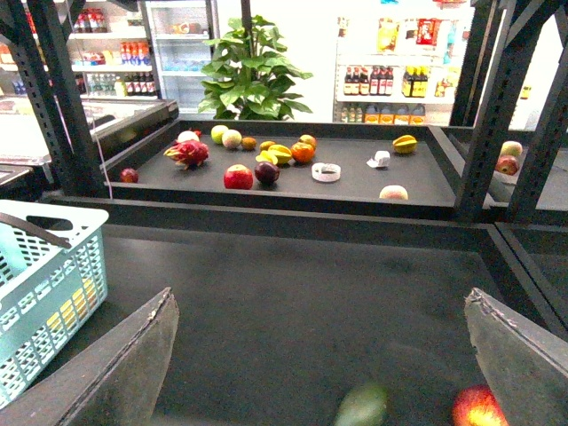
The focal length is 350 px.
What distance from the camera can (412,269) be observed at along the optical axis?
0.783 metres

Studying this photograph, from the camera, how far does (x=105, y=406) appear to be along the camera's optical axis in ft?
0.217

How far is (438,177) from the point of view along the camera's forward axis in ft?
3.898

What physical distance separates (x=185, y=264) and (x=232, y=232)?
0.158 meters

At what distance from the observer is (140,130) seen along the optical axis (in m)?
1.375

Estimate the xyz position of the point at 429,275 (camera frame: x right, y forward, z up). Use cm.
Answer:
(31.4, 76.5, -12.7)

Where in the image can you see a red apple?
[479,410]

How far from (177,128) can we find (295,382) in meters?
1.323

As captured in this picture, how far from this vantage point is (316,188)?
1128 millimetres

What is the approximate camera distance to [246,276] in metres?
0.774

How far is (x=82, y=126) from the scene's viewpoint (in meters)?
0.924

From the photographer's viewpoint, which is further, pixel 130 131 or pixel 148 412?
pixel 130 131

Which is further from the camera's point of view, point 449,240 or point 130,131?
point 130,131

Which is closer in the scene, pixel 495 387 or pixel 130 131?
pixel 495 387

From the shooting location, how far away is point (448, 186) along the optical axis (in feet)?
3.703

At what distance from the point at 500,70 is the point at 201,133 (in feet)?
4.026

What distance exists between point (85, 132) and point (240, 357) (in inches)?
28.97

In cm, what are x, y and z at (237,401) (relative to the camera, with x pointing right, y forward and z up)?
(-7.1, 52.8, -27.7)
